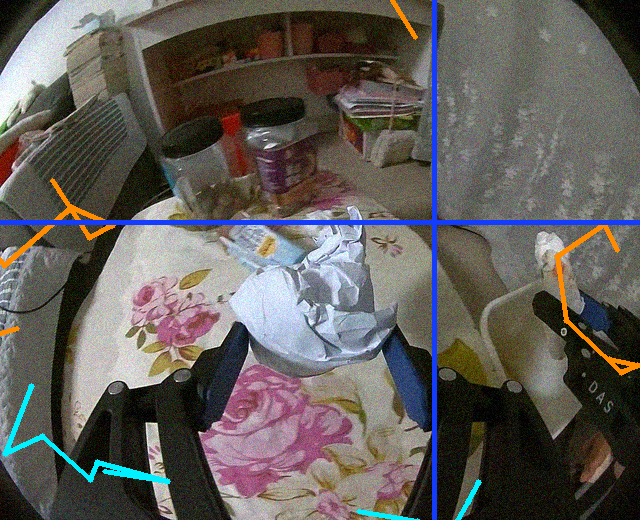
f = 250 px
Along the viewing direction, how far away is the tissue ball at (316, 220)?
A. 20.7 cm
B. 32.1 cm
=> B
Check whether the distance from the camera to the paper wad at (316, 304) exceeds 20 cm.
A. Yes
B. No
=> B
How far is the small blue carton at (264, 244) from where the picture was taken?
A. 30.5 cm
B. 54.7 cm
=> A
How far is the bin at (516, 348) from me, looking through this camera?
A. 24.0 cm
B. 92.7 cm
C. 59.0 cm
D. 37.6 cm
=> D
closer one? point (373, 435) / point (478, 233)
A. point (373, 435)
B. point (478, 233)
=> A
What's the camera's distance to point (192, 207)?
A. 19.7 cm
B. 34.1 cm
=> B
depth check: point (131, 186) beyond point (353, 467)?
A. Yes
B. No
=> A
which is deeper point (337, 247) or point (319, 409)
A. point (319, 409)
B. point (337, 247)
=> A
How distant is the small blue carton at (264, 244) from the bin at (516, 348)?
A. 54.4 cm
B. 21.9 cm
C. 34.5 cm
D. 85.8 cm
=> A
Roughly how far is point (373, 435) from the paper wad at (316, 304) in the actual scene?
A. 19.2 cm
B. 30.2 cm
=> A
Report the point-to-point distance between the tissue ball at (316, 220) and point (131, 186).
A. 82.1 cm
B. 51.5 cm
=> A
